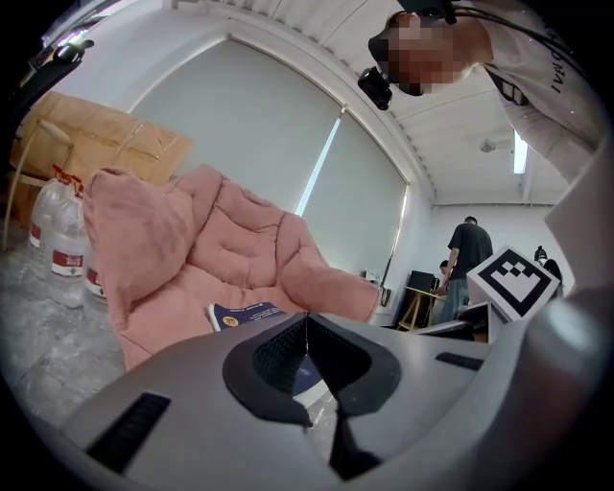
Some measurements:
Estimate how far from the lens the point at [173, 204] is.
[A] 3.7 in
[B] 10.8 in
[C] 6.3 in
B
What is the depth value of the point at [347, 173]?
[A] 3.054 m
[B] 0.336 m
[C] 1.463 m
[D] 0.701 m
C
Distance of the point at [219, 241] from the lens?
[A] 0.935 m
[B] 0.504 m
B
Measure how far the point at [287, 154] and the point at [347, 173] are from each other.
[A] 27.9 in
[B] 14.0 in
A
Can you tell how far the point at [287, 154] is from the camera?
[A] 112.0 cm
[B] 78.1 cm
A
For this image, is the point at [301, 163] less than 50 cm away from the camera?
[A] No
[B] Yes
A
